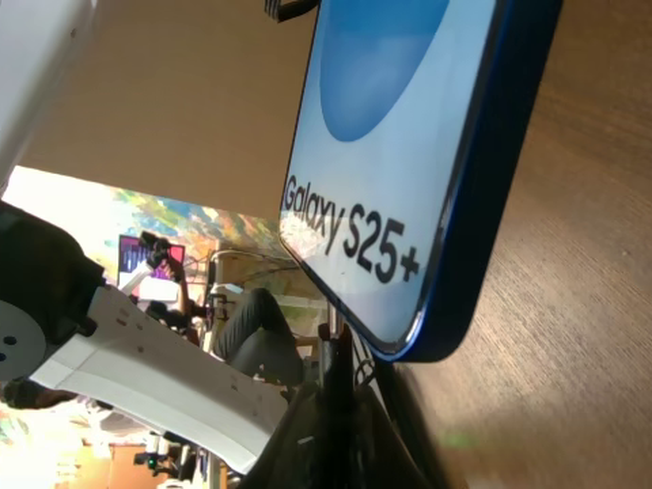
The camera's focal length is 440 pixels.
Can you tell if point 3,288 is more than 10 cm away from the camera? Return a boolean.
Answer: True
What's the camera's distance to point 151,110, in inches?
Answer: I'd estimate 29.5 in.
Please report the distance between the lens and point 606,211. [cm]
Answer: Roughly 28.9 cm from the viewpoint.
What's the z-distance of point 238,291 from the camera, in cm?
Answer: Close to 246.5 cm.
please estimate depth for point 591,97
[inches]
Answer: I'd estimate 12.4 in.
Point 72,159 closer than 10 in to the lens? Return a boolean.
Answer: False
